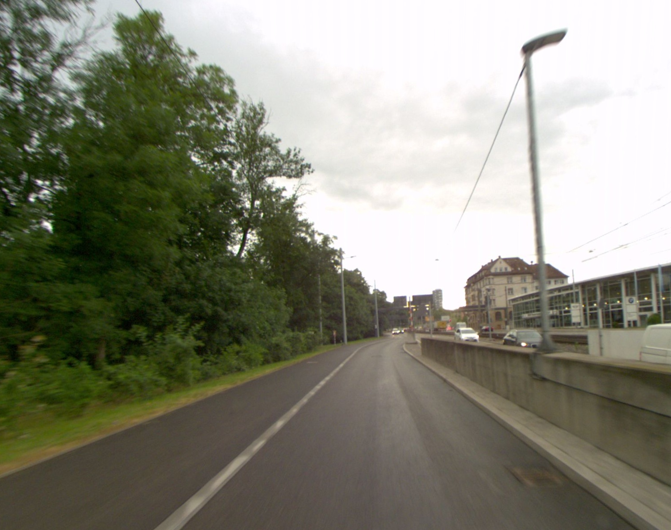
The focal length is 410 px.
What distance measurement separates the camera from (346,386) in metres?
12.2

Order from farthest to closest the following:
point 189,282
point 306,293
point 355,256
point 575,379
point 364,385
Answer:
point 355,256
point 306,293
point 189,282
point 364,385
point 575,379

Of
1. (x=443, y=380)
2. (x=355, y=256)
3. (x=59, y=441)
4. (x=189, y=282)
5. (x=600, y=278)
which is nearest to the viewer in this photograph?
(x=59, y=441)

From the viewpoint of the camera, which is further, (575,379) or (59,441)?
(59,441)

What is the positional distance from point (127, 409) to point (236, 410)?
155 inches

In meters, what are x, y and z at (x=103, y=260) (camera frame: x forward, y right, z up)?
(15.38, -8.01, 0.03)

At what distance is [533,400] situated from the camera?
5.58 meters

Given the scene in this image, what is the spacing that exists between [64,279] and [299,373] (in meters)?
8.31

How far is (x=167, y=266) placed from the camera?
17580 millimetres

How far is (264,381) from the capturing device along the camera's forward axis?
13.5 m

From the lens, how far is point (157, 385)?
485 inches

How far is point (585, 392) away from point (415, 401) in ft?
16.0

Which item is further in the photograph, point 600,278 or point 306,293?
point 600,278

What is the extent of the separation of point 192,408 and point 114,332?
21.3 feet

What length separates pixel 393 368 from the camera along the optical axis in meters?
16.3

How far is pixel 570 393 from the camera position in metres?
4.44

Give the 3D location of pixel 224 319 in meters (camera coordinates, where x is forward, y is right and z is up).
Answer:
(18.46, -4.81, -2.46)

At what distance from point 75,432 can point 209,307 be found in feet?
33.1

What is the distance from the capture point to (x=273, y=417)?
7.68 m

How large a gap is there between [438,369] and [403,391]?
4.21 m

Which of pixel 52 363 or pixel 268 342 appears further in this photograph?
pixel 268 342

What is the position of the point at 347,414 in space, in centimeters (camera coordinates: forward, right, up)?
(782, 25, -299)

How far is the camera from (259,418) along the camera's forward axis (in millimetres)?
7584
